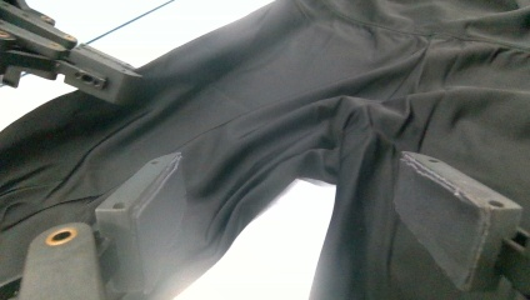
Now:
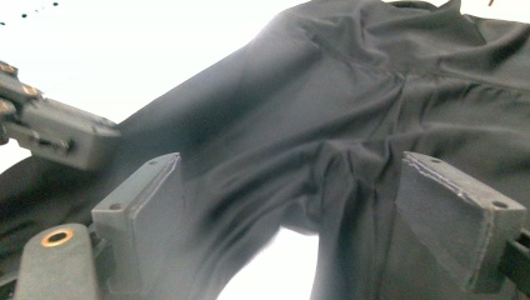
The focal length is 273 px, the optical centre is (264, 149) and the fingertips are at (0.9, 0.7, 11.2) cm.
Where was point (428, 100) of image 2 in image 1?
[452, 63]
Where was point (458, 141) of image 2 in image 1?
[482, 101]
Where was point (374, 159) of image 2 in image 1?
[394, 116]
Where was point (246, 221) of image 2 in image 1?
[264, 170]
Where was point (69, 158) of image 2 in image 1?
[103, 92]
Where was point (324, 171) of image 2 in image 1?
[343, 125]
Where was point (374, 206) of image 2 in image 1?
[392, 160]
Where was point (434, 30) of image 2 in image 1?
out of view
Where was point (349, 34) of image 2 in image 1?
[369, 3]
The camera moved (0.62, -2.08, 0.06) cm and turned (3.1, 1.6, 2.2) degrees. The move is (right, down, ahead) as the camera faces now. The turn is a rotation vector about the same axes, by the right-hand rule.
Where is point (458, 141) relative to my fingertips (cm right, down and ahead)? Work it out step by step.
Match in image 1: (482, 101)
Lens distortion: small
Corrected for the turn = (482, 101) rotated by (-3.1, -1.6, -2.2) degrees = (466, 109)
Disparity in y = 109 - 141 = -32 px
Pixels from centre = 109 - 149 = -40 px
Depth = (focal length * move down - pixels from centre * move ahead) / disparity = (273 * (-2.08) - (-40) * 0.06) / (-32) = (-567.84 - (-2.4)) / (-32) = -565.44 / (-32) = 17.7 cm
Right of the camera = (x - centre x) * depth / focal length = (458 - 264) * 17.7 / 273 = 12.6 cm
Down from the camera = (y - centre y) * depth / focal length = (141 - 149) * 17.7 / 273 = -0.5 cm
Offset = (right, down, depth) - fingertips = (12.6, -0.5, 17.7) - (0.9, 0.7, 11.2) = (11.7, -1.2, 6.5) cm
Would the fingertips close on that exact spot? no
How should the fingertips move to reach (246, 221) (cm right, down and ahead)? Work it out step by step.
Match in image 1: (264, 170)
Lens distortion: small
Corrected for the turn = (264, 170) rotated by (-3.1, -1.6, -2.2) degrees = (257, 185)
Disparity in y = 185 - 221 = -36 px
Pixels from centre = 185 - 149 = 36 px
Depth = (focal length * move down - pixels from centre * move ahead) / disparity = (273 * (-2.08) - 36 * 0.06) / (-36) = (-567.84 - 2.16) / (-36) = -570 / (-36) = 15.8 cm
Right of the camera = (x - centre x) * depth / focal length = (246 - 264) * 15.8 / 273 = -1.0 cm
Down from the camera = (y - centre y) * depth / focal length = (221 - 149) * 15.8 / 273 = 4.2 cm
Offset = (right, down, depth) - fingertips = (-1.0, 4.2, 15.8) - (0.9, 0.7, 11.2) = (-1.9, 3.5, 4.6) cm
Would the fingertips close on that exact spot? no
